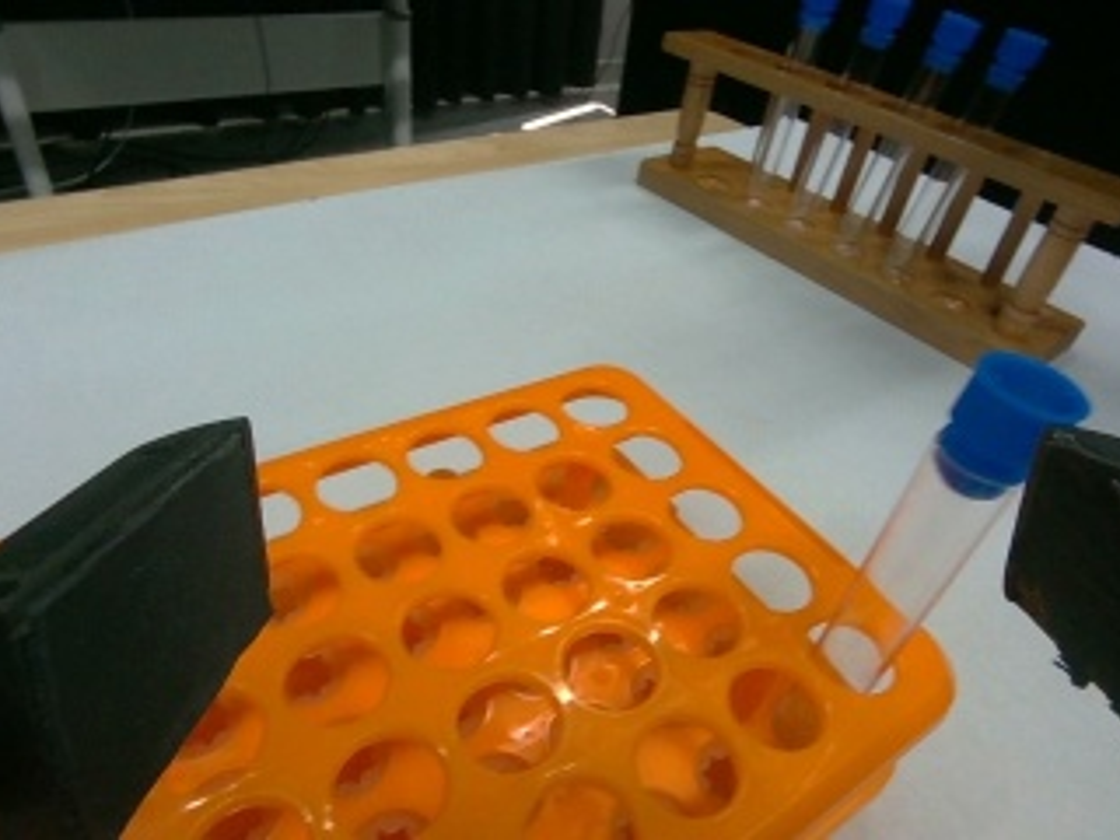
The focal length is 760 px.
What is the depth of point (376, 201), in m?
0.400
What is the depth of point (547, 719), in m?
0.139
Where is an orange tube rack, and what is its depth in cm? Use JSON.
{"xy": [554, 614], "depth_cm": 15.5}
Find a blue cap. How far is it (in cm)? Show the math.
Pixel: (1016, 414)
Opposite edges: (961, 463), (1050, 369)
Apparent size = sqrt((1050 - 961)**2 + (463 - 369)**2) = 129 px
True size ~ 1.9 cm
Distance from the camera = focal length * true size / apparent size = 760 * 1.9 / 129 = 11.2 cm
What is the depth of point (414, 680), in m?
0.137
